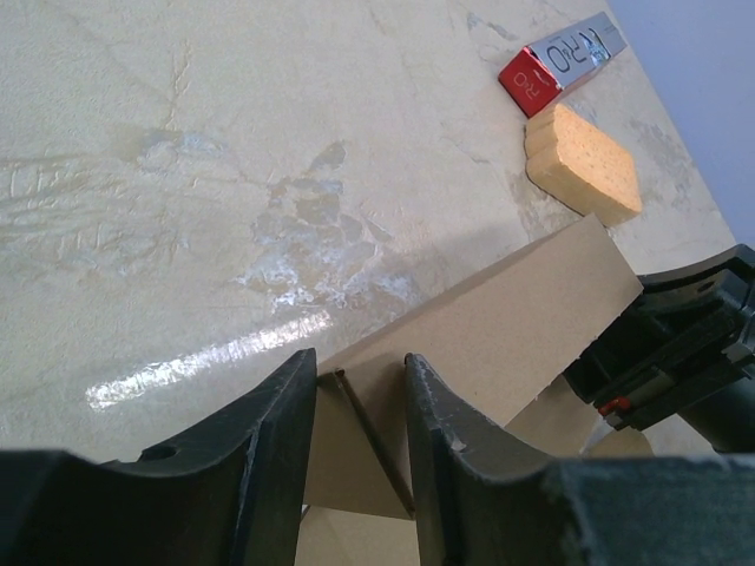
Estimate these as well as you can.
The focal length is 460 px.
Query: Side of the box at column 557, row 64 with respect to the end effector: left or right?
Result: Right.
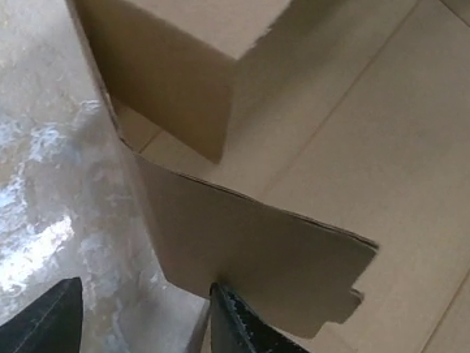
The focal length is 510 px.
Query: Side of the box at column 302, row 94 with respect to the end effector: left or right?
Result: Right.
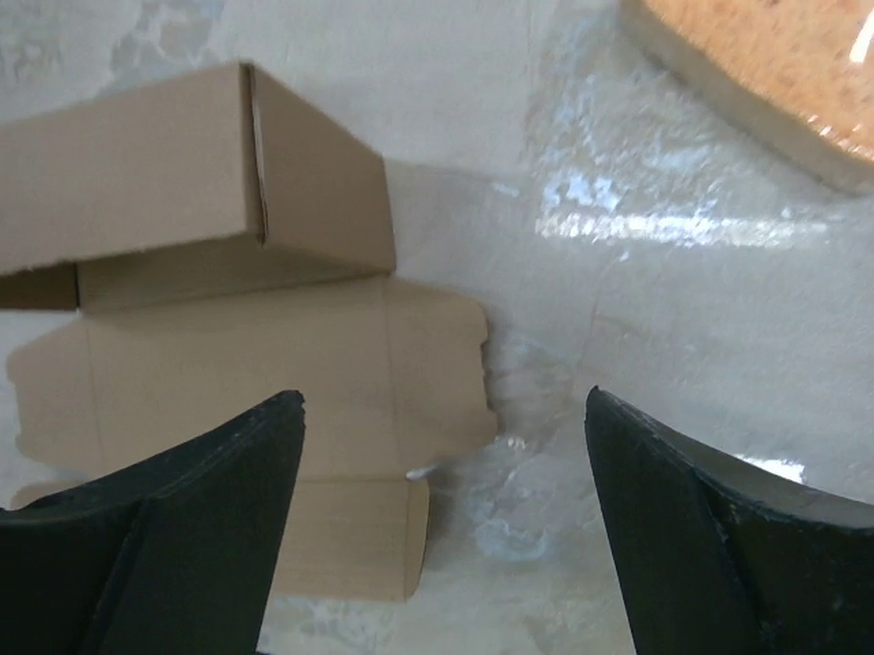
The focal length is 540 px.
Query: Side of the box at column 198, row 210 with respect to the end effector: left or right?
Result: Left.
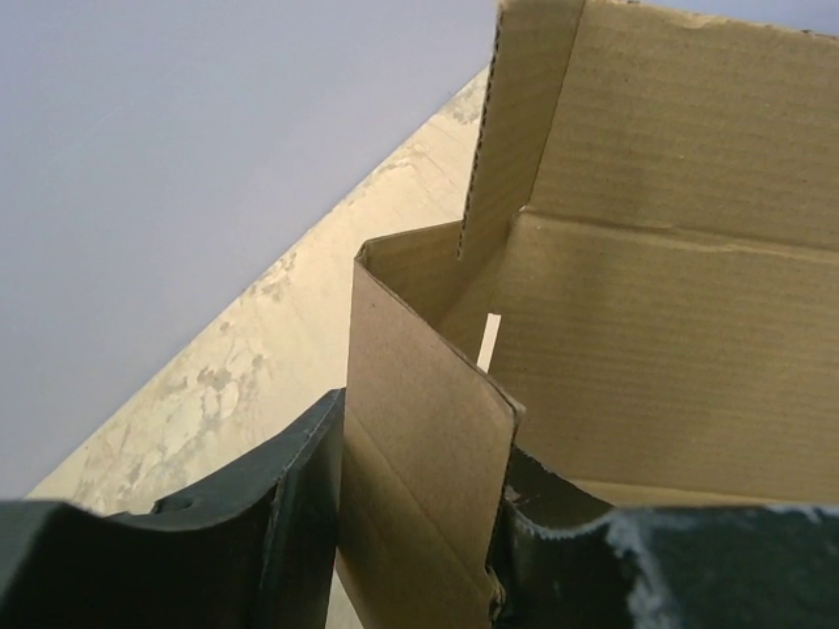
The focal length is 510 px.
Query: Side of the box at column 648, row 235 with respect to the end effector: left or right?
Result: Right.
